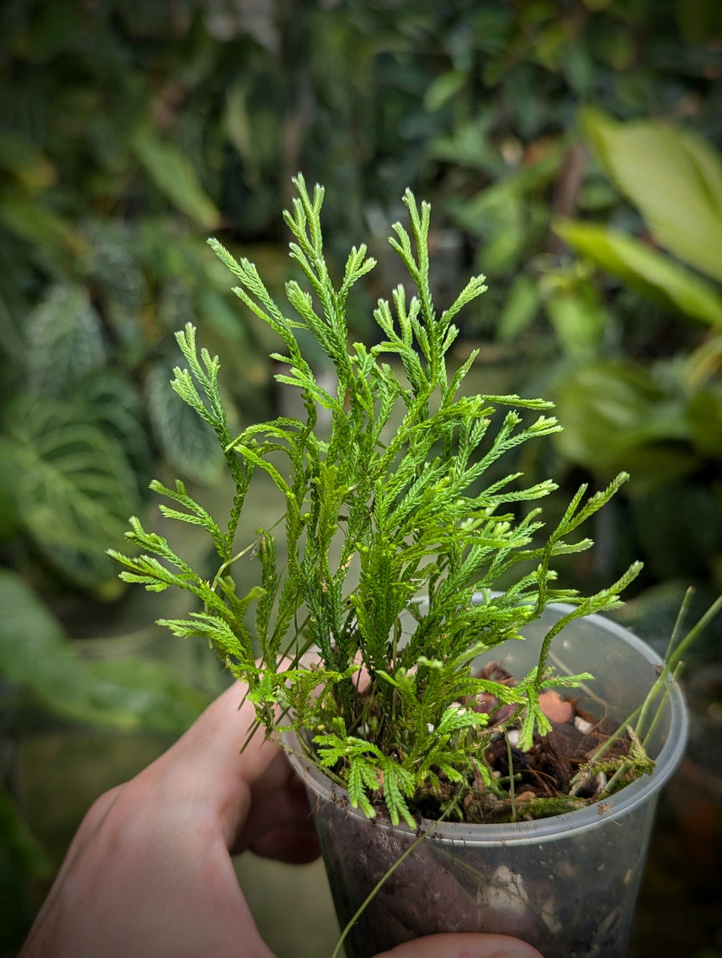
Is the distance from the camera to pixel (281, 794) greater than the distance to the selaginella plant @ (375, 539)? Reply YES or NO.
YES
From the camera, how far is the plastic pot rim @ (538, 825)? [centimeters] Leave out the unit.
27.2
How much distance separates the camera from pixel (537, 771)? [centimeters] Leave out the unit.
29.6
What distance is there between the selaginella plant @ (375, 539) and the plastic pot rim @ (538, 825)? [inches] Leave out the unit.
2.8
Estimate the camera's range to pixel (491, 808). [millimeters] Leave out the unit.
289
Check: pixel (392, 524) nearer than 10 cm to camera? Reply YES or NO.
NO
